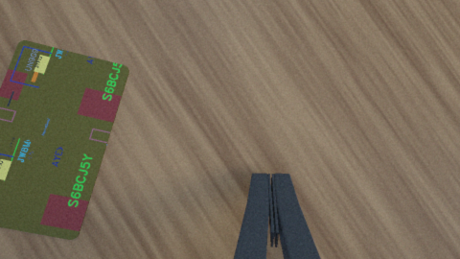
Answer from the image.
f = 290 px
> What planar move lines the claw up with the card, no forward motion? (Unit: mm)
left by 104 / up by 24
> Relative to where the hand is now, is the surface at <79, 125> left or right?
left
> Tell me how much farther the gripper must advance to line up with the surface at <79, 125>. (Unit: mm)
7
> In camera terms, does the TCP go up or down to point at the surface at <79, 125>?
up
